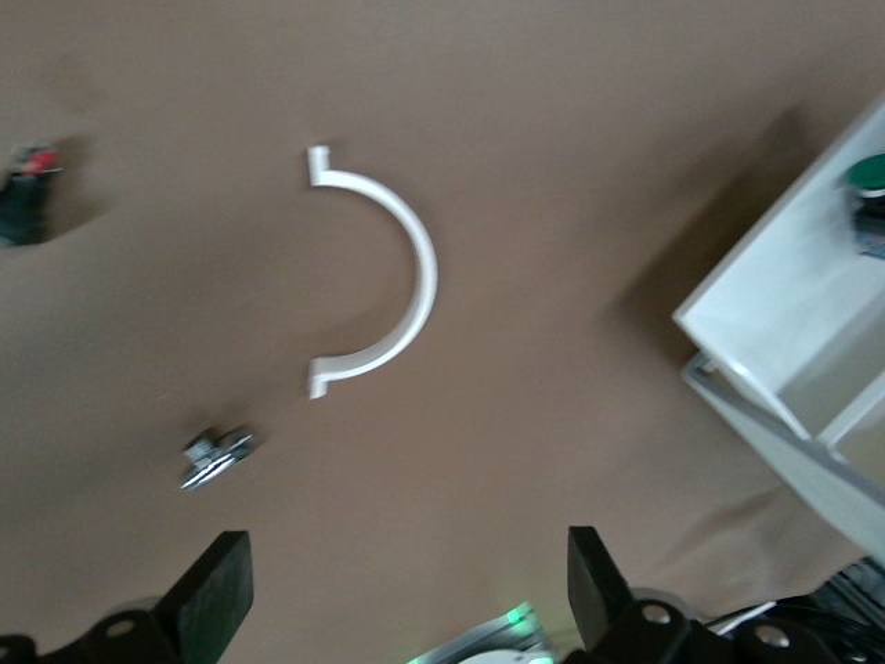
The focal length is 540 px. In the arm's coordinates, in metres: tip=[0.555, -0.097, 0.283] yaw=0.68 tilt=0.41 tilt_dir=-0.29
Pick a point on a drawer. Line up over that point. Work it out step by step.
Drawer: at (788, 332)
Where the gripper would land: (342, 270)
Offset right in the image ~ 0.367 m
Offset up in the image ~ -0.066 m
Image right, in the arm's axes = (cos(yaw), sin(yaw)) = (cos(0.68), sin(0.68)) = (0.778, 0.629)
Image up, in the arm's axes = (-sin(yaw), cos(yaw)) = (-0.629, 0.778)
Move = offset right * image right + offset up * image up = 0.367 * (0.778, 0.629) + (-0.066) * (-0.629, 0.778) = (0.327, 0.179) m
Target = tip + move = (0.555, -0.097) + (0.327, 0.179) = (0.882, 0.082) m
Length of the move = sqrt(0.327**2 + 0.179**2) = 0.373 m
Lined up before the move (within 0.02 m)? 0.373 >= 0.02, so no
